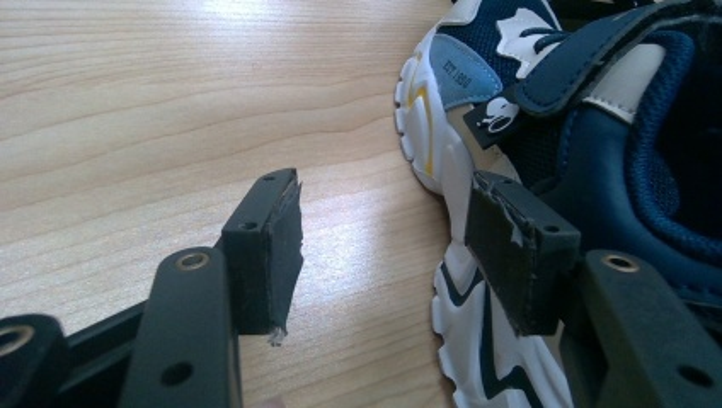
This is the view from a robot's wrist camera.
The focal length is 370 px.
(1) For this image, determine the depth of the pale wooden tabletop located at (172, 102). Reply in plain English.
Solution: From the viewpoint of this photo, the pale wooden tabletop located at (172, 102) is 14.2 cm away.
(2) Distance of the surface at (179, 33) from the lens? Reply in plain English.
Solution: The surface at (179, 33) lies at roughly 16.0 cm from the camera.
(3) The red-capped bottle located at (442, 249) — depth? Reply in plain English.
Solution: I don't see any red-capped bottle in this image.
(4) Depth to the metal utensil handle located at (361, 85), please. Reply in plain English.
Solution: I can't find the metal utensil handle in this picture.
